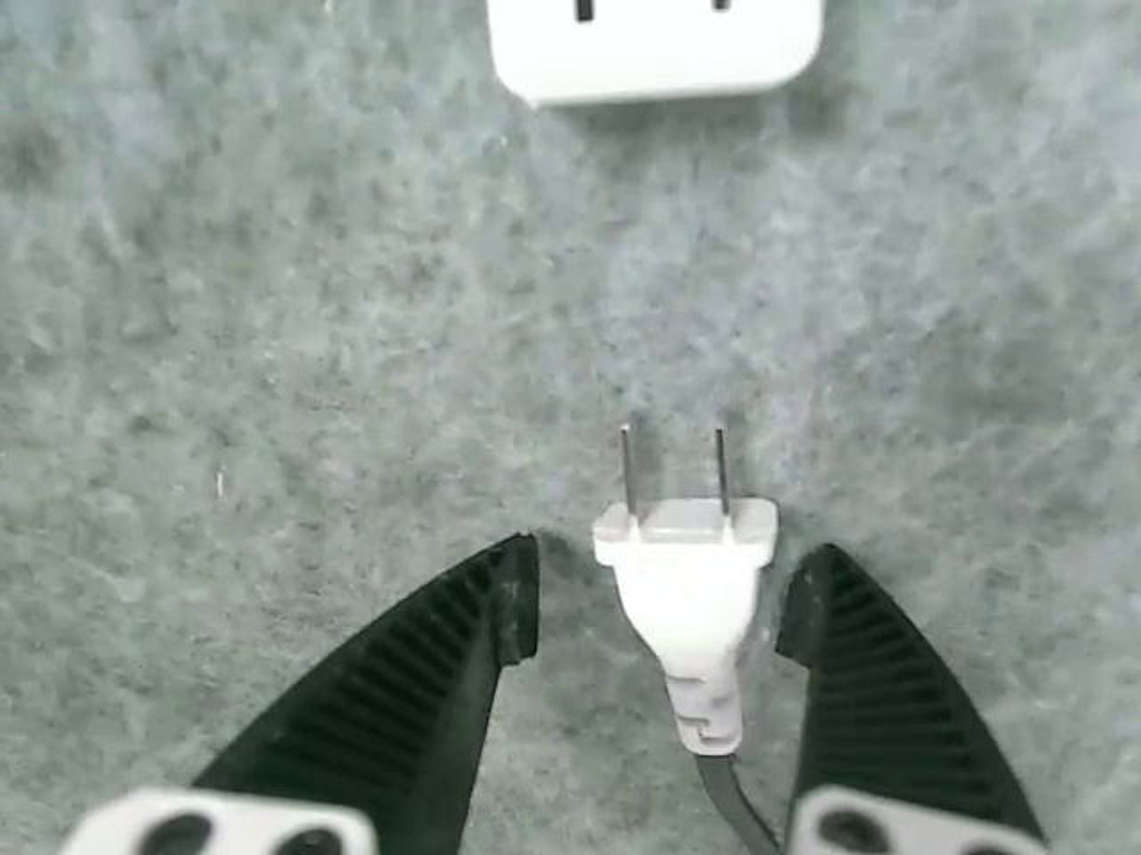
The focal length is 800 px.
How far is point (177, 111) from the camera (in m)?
0.101
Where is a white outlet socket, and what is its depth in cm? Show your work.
Location: (658, 40)
Endpoints: (492, 53), (815, 53)
Span in pixels = 815 − 492 = 323 px
Actual span ≈ 3.0 cm
Distance from the camera = focal length × actual span / span in pixels = 800 × 3.0 / 323 = 7.4 cm
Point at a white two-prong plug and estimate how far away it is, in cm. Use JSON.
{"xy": [690, 574], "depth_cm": 11.2}
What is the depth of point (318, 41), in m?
0.096
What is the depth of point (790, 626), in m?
0.116
